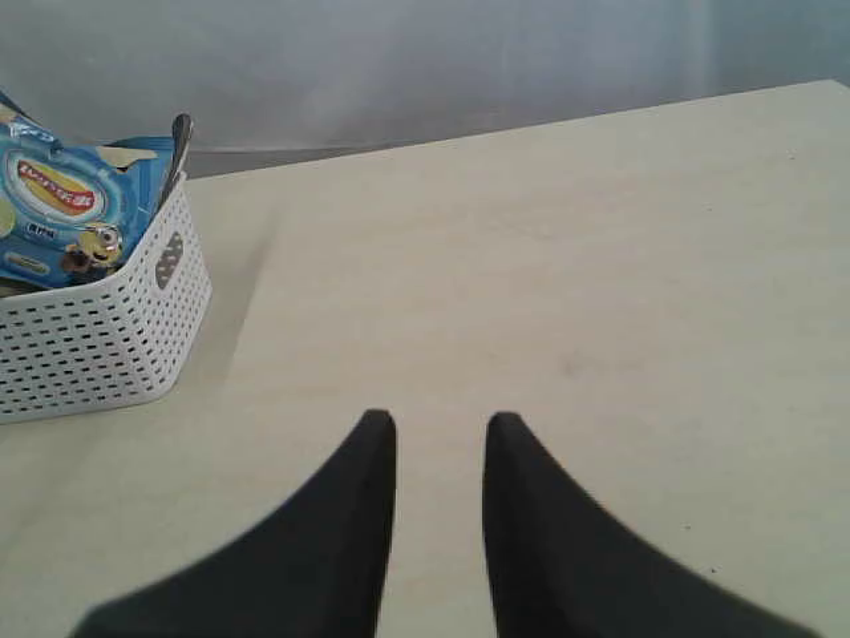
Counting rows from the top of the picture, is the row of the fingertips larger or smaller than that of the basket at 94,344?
larger

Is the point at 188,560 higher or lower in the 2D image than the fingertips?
lower

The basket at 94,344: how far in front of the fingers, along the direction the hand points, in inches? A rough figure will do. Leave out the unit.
9

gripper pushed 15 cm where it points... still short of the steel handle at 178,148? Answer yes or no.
yes

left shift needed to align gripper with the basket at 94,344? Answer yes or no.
yes

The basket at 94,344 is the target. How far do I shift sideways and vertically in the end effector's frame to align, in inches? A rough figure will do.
left by 7; down by 3

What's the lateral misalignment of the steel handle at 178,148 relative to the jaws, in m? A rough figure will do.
left by 0.16

